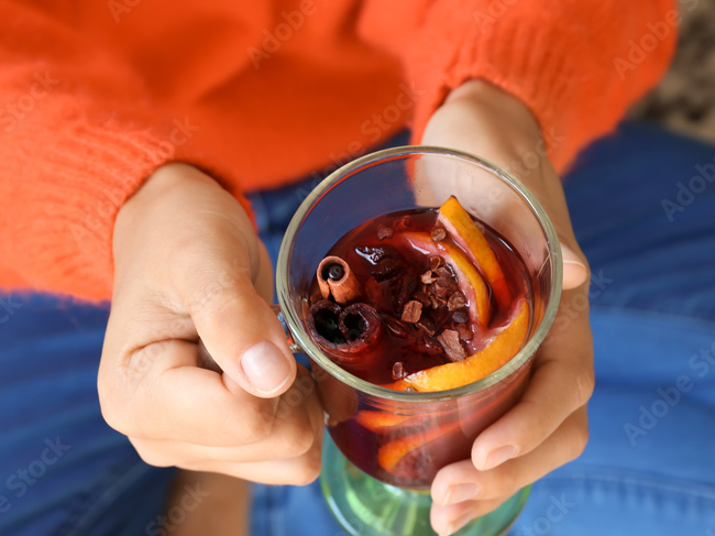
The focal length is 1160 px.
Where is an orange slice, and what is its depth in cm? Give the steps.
Pixel: (475, 360)
Edges: (394, 389), (529, 321)
Size in the image = √((529 - 394)² + (389 - 321)²) = 151 px
Real size ≈ 4.3 cm
Distance = focal length × real size / size in the image = 1160 × 4.3 / 151 = 33.0 cm
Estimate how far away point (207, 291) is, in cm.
34.3
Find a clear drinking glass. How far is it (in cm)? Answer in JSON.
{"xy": [395, 411], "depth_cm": 34.1}
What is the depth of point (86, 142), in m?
0.417
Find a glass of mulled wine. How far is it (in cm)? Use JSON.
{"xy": [415, 331], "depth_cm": 34.7}
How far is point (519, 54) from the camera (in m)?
0.451
